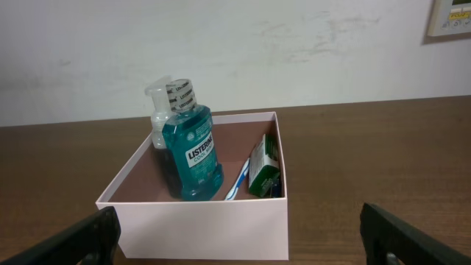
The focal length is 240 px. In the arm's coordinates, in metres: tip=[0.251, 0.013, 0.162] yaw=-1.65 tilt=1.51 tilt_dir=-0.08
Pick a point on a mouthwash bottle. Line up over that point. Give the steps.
Mouthwash bottle: at (188, 126)
Going straight down, the gripper lands: below the image
Gap right in the image: about -0.060 m
Gap up in the image: about 0.190 m
Image right, in the arm's axes = (cos(yaw), sin(yaw)) = (cos(-1.65), sin(-1.65)) = (-0.079, -0.997)
Image up, in the arm's axes = (-sin(yaw), cos(yaw)) = (0.997, -0.079)
Move = gap right * image right + gap up * image up = -0.060 * (-0.079, -0.997) + 0.190 * (0.997, -0.079) = (0.194, 0.045) m
New position = tip + move = (0.251, 0.013) + (0.194, 0.045) = (0.445, 0.058) m
Distance to move = sqrt(0.194^2 + 0.045^2) = 0.199 m
Lined up to begin with (within 0.02 m)? 0.199 >= 0.02, so no
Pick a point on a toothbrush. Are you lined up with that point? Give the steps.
Toothbrush: at (234, 191)
Going straight down, the gripper lands: below the image
Gap right in the image: about -0.019 m
Gap up in the image: about 0.207 m
Image right, in the arm's axes = (cos(yaw), sin(yaw)) = (cos(-1.65), sin(-1.65)) = (-0.079, -0.997)
Image up, in the arm's axes = (-sin(yaw), cos(yaw)) = (0.997, -0.079)
Move = gap right * image right + gap up * image up = -0.019 * (-0.079, -0.997) + 0.207 * (0.997, -0.079) = (0.208, 0.003) m
New position = tip + move = (0.251, 0.013) + (0.208, 0.003) = (0.459, 0.016) m
Distance to move = sqrt(0.208^2 + 0.003^2) = 0.208 m
Lined up (within 0.02 m)? 0.208 >= 0.02, so no
